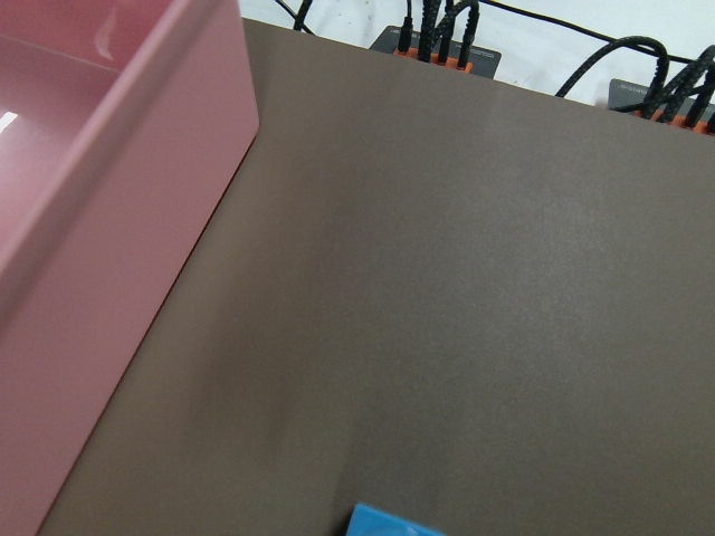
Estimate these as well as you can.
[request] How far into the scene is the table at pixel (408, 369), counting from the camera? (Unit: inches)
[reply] It's roughly 8.5 inches from the lens.
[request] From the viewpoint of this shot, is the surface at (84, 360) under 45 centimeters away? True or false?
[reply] true
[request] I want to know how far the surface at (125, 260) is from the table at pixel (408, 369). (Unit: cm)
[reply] approx 11.8 centimeters
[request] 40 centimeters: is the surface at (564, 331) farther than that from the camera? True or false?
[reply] false
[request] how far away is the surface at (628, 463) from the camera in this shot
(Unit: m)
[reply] Roughly 0.201 meters.
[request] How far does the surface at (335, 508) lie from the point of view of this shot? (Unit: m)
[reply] I'd estimate 0.197 meters.
